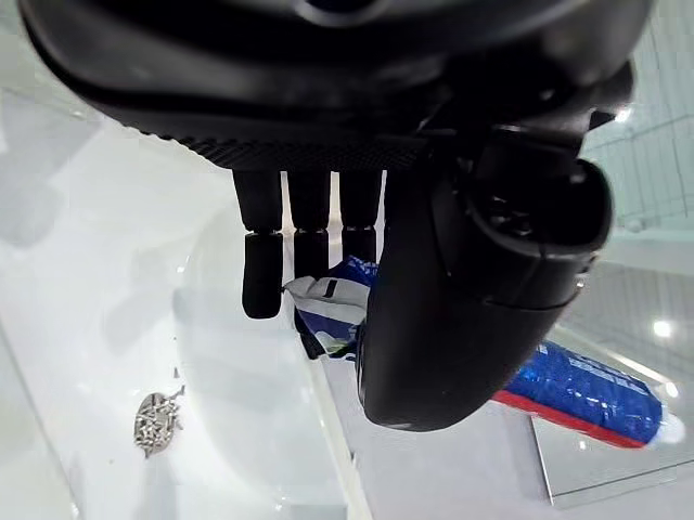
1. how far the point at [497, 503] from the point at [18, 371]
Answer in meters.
0.668
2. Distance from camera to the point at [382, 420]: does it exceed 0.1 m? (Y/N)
N.
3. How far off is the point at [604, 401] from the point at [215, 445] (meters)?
0.432
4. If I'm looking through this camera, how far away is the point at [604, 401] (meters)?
0.119
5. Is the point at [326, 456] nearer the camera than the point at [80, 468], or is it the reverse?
point at [80, 468]
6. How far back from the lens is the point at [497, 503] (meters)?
0.570
